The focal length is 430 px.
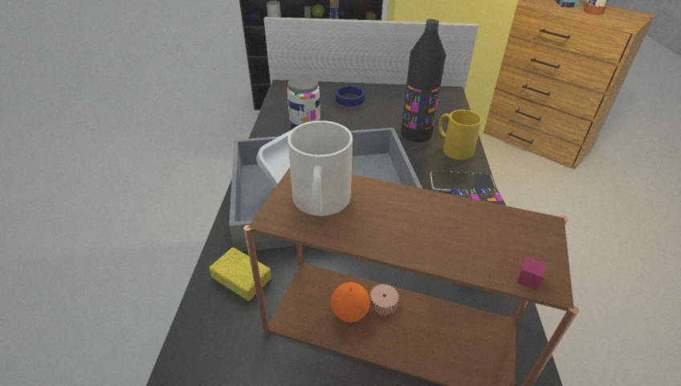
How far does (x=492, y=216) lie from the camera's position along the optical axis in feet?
1.939

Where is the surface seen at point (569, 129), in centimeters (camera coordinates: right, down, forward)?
(122.1, -33.6, 228.4)

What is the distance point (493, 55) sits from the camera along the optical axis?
5.862 feet

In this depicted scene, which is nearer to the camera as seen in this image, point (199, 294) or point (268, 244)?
point (199, 294)

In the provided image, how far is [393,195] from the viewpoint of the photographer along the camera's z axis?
24.53 inches

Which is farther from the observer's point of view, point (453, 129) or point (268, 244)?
point (453, 129)

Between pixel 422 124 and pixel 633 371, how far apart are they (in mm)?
1190

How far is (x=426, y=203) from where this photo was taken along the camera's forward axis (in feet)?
2.002

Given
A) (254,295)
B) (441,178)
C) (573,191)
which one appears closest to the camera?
(254,295)

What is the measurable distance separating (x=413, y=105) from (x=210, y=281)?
66.1 centimetres

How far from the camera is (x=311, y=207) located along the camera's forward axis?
1.907ft

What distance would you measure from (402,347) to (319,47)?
1012 mm

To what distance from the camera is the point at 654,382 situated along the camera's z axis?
4.806 feet

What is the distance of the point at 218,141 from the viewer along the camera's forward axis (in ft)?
8.422

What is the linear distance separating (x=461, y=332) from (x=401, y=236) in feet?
0.900

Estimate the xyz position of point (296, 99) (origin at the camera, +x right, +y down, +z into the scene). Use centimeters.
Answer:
(-11.6, -24.9, 114.1)

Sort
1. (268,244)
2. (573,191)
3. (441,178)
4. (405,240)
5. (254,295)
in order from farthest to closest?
(573,191) > (441,178) > (268,244) > (254,295) > (405,240)

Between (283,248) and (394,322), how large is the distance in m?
0.274

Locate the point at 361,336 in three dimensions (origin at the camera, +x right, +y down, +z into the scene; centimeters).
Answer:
(3.6, 24.1, 71.9)

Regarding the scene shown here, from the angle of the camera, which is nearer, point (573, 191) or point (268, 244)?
point (268, 244)

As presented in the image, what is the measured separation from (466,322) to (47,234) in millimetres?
1988

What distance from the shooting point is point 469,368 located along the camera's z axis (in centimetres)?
67.8

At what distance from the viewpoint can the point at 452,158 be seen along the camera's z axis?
1123mm
